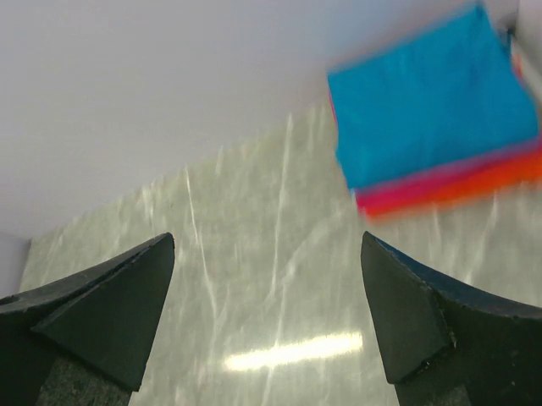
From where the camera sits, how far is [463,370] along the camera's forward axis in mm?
66

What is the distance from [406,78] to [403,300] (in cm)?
41.3

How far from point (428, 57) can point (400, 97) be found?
7.1 cm

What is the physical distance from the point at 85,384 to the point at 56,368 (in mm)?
14

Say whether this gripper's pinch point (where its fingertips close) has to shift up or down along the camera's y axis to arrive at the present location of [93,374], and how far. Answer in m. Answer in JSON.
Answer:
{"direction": "down", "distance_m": 0.027}

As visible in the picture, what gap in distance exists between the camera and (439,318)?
0.076 m

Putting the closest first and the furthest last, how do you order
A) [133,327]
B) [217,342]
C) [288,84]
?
[133,327]
[217,342]
[288,84]

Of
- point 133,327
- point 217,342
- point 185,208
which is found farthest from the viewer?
point 185,208

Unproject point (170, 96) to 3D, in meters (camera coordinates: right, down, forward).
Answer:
(-0.172, -0.167, 0.531)

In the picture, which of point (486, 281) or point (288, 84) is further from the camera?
point (288, 84)

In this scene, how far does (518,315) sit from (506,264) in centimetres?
36.5

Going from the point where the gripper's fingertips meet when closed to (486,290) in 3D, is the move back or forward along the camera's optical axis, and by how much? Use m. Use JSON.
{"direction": "forward", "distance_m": 0.210}

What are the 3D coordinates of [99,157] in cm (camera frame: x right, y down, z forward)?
(-34.6, -8.5, 64.1)

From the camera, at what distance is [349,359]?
397 millimetres

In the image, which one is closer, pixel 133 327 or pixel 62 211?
pixel 133 327

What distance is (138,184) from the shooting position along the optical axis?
72.9 centimetres

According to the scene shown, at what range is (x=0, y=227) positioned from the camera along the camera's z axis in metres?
0.831

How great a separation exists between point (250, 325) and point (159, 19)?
16.85 inches

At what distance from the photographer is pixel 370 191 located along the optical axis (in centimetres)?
40.9

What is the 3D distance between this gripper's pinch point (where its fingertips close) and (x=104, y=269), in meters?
0.068

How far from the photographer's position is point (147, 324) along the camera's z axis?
0.392ft

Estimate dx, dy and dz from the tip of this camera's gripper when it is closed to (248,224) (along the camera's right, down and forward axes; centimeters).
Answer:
(-4.3, 2.0, 40.0)

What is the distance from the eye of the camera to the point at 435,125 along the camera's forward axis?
1.295ft

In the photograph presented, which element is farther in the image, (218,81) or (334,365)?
(218,81)

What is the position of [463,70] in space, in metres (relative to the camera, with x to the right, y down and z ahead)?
(0.231, -0.163, 0.410)

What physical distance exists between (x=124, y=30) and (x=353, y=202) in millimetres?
382

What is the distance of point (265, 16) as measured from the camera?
43.1 cm
